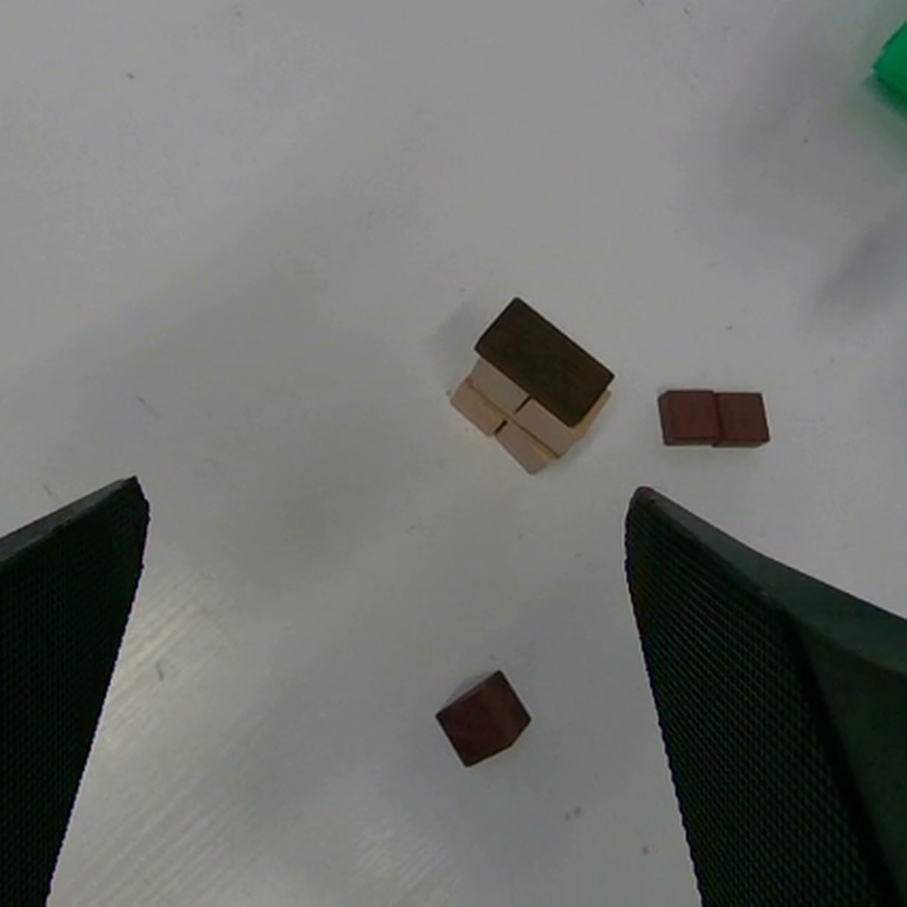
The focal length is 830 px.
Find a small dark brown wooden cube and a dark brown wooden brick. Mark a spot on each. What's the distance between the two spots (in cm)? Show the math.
Small dark brown wooden cube: pixel (744, 428), depth ≈ 47.6 cm
Dark brown wooden brick: pixel (546, 364), depth ≈ 38.6 cm
Gap across the image ≈ 13.2 cm
Depth gap = 47.6 − 38.6 = 9.0 cm
Straight-line distance = √(gap across the image² + depth gap²) = √(13.2² + 9.0²) = 16.0 cm
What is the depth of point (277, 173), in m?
0.49
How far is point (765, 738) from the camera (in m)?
0.09
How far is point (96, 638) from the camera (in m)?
0.13
